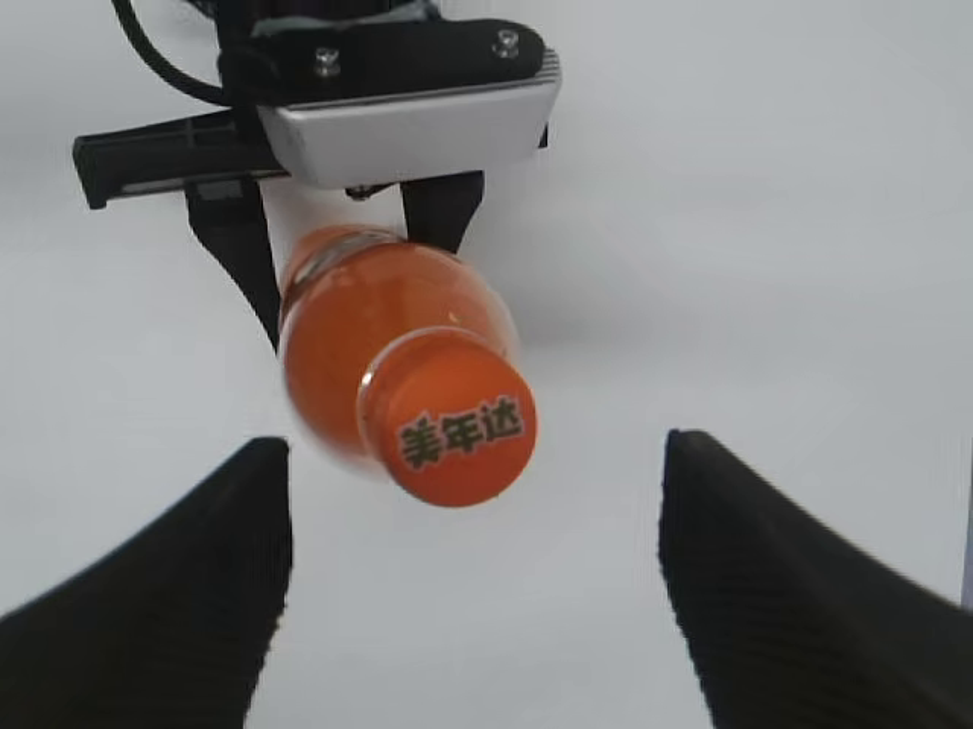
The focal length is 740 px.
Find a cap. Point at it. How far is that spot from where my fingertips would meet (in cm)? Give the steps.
Where the fingertips would meet: pixel (483, 492), depth ≈ 12.1 cm
Cap: pixel (456, 418), depth ≈ 13.0 cm
Forward = object depth − fingertip depth = 13.0 − 12.1 = 0.9 cm
Right of the fingertips ≈ -0.5 cm
Down from the fingertips ≈ -1.1 cm
Straight-line distance = √(forward² + right² + down²) = √(0.9² + (-0.5)² + (-1.1)²) = 1.5 cm
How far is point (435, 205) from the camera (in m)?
0.281
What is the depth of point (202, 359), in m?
0.344
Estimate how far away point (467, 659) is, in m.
0.399
